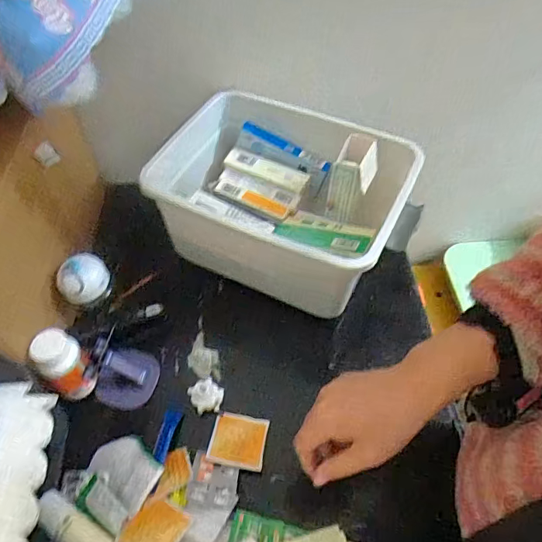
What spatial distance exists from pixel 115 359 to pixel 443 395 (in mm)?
399

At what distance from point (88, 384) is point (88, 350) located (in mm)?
54

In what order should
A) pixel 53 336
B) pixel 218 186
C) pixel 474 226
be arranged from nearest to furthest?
pixel 53 336 < pixel 218 186 < pixel 474 226

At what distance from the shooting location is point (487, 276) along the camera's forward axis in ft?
1.28

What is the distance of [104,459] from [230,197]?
1.323 ft

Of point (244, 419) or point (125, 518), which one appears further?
point (244, 419)

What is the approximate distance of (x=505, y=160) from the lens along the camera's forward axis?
955 mm

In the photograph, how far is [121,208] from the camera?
2.744 ft

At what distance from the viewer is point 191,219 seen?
1.946 feet

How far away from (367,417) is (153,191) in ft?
1.25

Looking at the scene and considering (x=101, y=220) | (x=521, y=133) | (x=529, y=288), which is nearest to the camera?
(x=529, y=288)

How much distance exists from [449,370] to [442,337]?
3.1 cm

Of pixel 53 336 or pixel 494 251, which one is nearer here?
pixel 53 336

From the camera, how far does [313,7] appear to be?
889 mm

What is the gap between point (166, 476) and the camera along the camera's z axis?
0.51 metres

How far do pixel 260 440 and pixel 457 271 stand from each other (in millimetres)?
748

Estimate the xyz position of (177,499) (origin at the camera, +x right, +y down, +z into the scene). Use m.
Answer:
(-0.103, 0.251, 0.492)

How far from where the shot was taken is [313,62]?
1.11 m

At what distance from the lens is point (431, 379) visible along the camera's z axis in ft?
1.26

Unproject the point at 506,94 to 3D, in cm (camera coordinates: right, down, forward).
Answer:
(45.3, -33.9, 91.8)

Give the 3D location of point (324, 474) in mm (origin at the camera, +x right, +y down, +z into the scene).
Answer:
(48, 185, 416)

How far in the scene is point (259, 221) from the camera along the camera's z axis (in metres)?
0.67
